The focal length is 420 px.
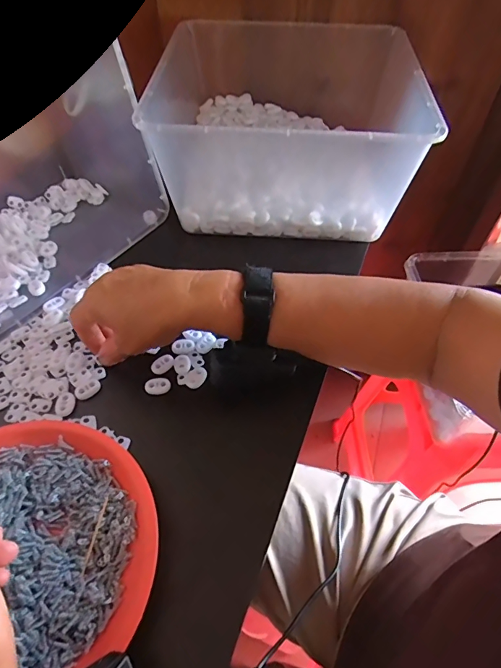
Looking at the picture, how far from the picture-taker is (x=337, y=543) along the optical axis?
1.394 feet

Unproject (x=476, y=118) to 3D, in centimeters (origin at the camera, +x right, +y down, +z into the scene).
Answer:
(33.3, -31.6, 61.0)

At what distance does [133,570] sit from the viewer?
0.28 metres

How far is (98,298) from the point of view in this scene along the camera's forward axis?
1.118ft

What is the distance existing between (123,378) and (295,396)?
0.16 meters

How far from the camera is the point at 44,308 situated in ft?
1.41

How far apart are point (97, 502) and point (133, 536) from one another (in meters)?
0.04

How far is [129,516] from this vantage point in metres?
0.30

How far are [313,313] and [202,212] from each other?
0.24m

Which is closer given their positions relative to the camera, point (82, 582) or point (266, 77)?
point (82, 582)

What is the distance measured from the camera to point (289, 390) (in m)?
0.36

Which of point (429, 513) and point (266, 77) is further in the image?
point (266, 77)

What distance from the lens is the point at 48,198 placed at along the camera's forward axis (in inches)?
21.09

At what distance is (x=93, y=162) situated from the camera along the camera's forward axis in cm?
52.9

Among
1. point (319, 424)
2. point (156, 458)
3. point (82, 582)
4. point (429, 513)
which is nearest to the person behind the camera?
point (82, 582)

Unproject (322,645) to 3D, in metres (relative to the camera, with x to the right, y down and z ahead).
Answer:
(0.073, 0.313, 0.413)

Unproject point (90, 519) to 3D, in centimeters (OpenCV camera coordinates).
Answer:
(-11.6, 13.5, 30.3)

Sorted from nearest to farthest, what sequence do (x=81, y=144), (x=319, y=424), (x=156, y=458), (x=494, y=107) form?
(x=156, y=458) < (x=81, y=144) < (x=494, y=107) < (x=319, y=424)

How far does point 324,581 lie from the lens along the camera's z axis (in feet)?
1.34

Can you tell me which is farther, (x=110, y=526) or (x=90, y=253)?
(x=90, y=253)

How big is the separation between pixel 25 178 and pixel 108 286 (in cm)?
30.3

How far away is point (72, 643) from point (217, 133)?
0.41 m

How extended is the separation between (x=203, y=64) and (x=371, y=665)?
0.70m
